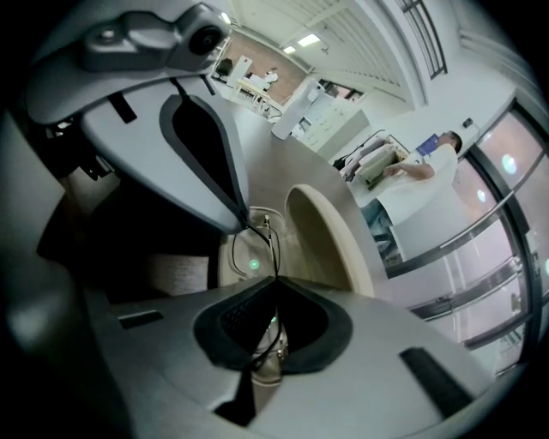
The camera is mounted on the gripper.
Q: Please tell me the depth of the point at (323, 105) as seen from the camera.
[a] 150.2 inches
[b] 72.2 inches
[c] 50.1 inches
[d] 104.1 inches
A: a
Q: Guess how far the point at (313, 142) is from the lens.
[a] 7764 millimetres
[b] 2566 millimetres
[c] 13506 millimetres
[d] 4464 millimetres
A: b
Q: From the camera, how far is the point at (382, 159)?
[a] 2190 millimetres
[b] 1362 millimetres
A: b
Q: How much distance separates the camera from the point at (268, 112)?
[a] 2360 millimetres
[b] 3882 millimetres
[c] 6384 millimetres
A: b
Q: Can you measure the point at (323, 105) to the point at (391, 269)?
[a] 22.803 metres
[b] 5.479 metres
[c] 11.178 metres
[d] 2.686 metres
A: b
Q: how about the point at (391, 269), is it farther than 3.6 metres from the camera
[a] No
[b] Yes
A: a
